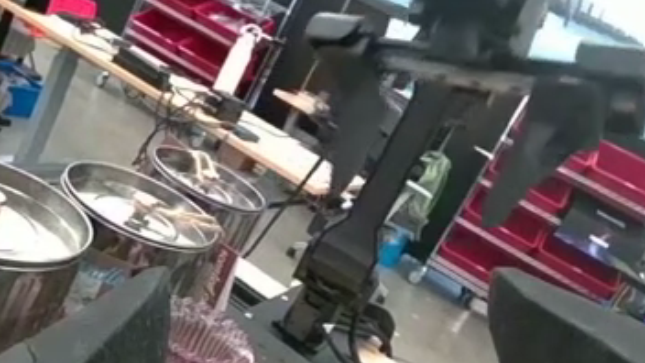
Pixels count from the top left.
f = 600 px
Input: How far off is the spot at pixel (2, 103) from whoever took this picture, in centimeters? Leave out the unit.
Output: 279.0
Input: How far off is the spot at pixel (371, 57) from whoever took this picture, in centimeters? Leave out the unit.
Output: 35.5
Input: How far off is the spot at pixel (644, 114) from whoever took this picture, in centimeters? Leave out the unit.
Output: 29.0
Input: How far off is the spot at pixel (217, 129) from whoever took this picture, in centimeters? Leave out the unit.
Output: 200.2
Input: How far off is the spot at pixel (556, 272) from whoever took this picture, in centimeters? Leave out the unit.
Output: 375.7
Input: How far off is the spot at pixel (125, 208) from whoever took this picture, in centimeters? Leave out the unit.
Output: 25.9
